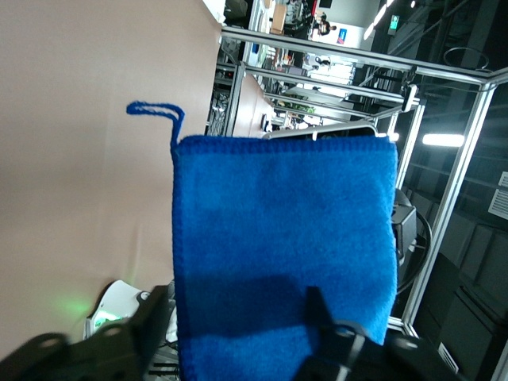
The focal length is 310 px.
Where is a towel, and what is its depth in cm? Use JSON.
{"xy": [286, 239], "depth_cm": 15.3}
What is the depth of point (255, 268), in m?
0.15
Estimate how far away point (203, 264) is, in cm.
14.8
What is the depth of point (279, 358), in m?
0.15
